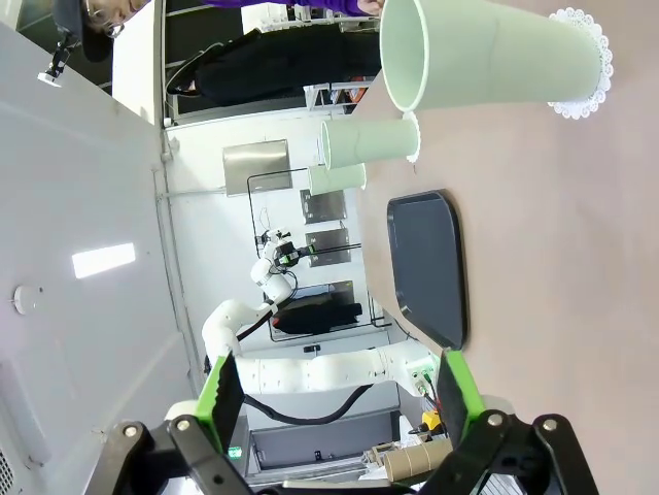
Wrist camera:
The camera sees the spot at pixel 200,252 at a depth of four hundred thirty-nine centimetres.
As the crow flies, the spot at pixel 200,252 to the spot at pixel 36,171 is two hundred sixty-two centimetres.
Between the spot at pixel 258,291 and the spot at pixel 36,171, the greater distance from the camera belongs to the spot at pixel 258,291.
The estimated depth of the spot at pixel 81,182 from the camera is two hundred forty-four centimetres.
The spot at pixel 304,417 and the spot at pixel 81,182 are three hundred seventy-seven centimetres apart.
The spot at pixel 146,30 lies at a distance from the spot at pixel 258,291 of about three hundred sixty-one centimetres.
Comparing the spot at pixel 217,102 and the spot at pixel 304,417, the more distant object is the spot at pixel 304,417.
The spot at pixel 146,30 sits three hundred fifty-nine centimetres from the camera.
